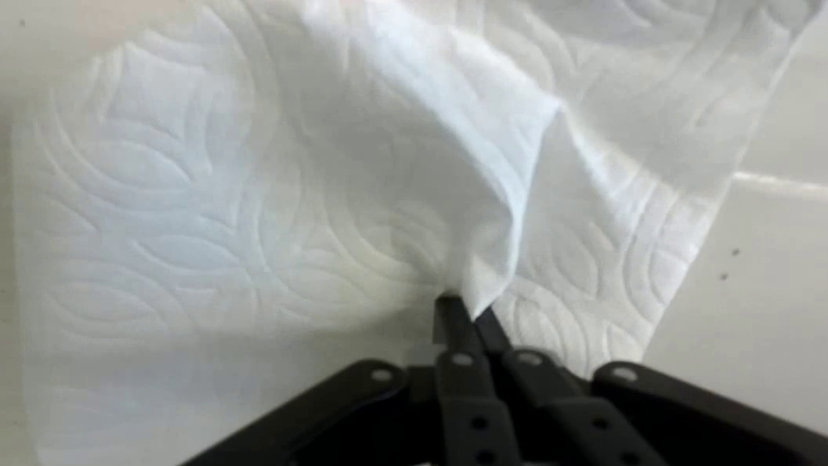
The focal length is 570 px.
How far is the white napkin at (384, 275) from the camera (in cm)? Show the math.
True size ≈ 19.0 cm
Edges: (20, 286), (688, 266)
Size in the image = √((688 − 20)² + (286 − 266)²) = 668 px
Depth = focal length × true size ÷ size in the image = 570 × 19.0 ÷ 668 = 16.2 cm
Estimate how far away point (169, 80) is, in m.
0.148
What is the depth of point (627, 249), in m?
0.152
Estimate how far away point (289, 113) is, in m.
0.149
